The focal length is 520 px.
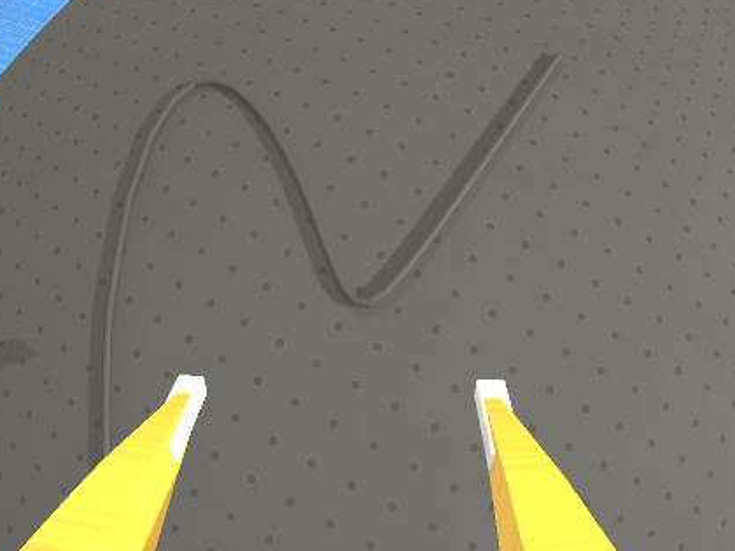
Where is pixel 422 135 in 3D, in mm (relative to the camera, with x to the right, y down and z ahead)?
(30, -78, 285)

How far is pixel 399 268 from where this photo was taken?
25.4cm

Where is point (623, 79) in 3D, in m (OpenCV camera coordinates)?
(0.167, -0.132, 0.302)

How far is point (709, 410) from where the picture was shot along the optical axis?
0.750 ft

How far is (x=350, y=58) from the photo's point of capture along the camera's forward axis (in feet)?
1.003

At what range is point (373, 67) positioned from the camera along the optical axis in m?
0.303

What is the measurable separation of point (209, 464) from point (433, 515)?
0.106m

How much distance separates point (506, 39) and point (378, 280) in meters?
0.188

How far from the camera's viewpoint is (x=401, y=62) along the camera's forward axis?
0.304 metres

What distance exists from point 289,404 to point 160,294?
0.089 meters

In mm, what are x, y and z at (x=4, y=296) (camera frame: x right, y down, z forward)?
(-214, 8, 258)

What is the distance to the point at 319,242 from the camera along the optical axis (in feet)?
0.852

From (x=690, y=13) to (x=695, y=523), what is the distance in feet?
1.230

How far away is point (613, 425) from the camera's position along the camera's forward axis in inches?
8.99

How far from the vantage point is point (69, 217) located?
0.896 ft

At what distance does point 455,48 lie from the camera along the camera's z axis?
308mm
